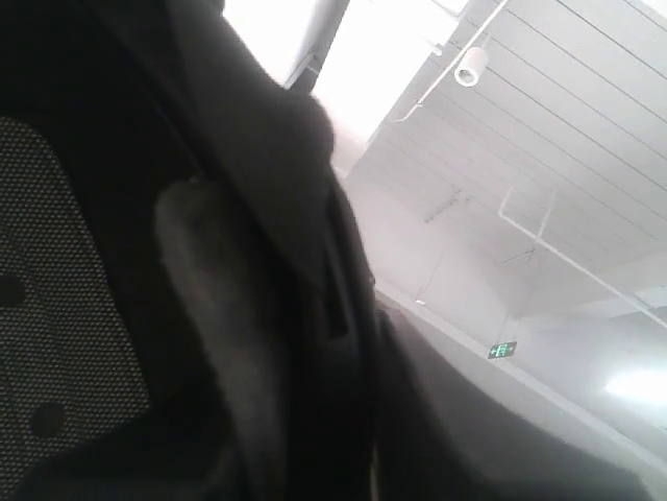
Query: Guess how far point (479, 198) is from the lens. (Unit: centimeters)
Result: Its depth is about 458.2 cm.
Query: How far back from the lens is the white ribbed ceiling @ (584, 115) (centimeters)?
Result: Close to 346.4 cm.
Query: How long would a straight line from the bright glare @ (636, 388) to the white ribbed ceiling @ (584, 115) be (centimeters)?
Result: About 220.6 cm, straight-line.
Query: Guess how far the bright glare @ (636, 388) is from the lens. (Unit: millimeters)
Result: Roughly 4051 mm.
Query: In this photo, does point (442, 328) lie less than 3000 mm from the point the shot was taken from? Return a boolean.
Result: false
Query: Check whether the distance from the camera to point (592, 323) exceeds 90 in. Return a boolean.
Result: true
